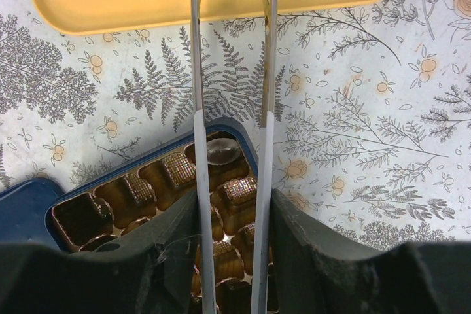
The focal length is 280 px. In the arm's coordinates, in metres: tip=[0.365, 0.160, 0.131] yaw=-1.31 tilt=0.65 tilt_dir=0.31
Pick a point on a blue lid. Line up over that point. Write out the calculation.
Blue lid: pixel (6, 219)
Spot straight below the gripper: (239, 157)
Gap right in the image ≈ -0.251 m
Gap up in the image ≈ -0.077 m
Image right, in the arm's axes = (cos(yaw), sin(yaw)) = (cos(-1.31), sin(-1.31)) = (0.258, -0.966)
Image up, in the arm's axes = (-sin(yaw), cos(yaw)) = (0.966, 0.258)
Move = gap right × image right + gap up × image up = -0.251 × (0.258, -0.966) + (-0.077) × (0.966, 0.258) = (-0.139, 0.223) m
Goal = tip + move = (0.365, 0.160) + (-0.139, 0.223) = (0.226, 0.383) m
Length of the move = √((-0.139)² + 0.223²) = 0.263 m
Lined up to begin with (within 0.02 m)? 0.263 ≥ 0.02, so no
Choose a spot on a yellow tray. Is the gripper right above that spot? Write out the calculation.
Yellow tray: pixel (77, 16)
Spot straight below the gripper: (239, 157)
Gap right in the image ≈ -0.142 m
Gap up in the image ≈ 0.120 m
Image right, in the arm's axes = (cos(yaw), sin(yaw)) = (cos(-1.31), sin(-1.31)) = (0.258, -0.966)
Image up, in the arm's axes = (-sin(yaw), cos(yaw)) = (0.966, 0.258)
Move = gap right × image right + gap up × image up = -0.142 × (0.258, -0.966) + 0.120 × (0.966, 0.258) = (0.079, 0.168) m
Goal = tip + move = (0.365, 0.160) + (0.079, 0.168) = (0.444, 0.328) m
Length of the move = √(0.079² + 0.168²) = 0.186 m
Lined up (within 0.02 m)? 0.186 ≥ 0.02, so no
